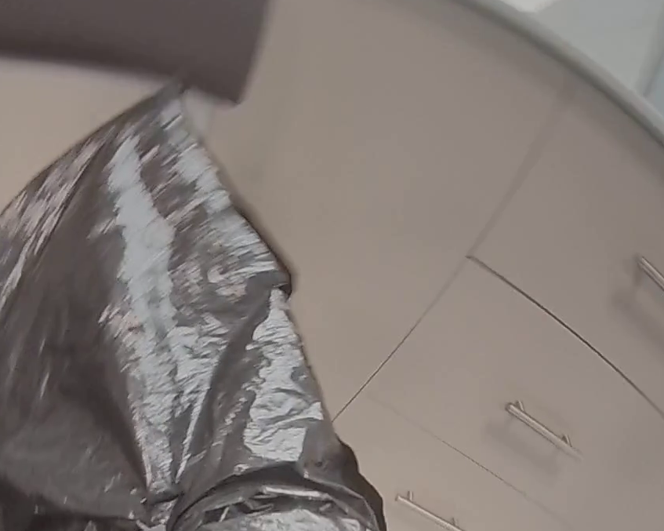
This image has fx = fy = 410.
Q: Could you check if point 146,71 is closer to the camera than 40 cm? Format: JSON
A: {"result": true}
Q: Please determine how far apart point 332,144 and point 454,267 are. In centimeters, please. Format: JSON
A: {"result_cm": 18.7}
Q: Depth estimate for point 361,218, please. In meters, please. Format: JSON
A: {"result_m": 0.473}
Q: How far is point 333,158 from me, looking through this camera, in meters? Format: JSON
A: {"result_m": 0.454}
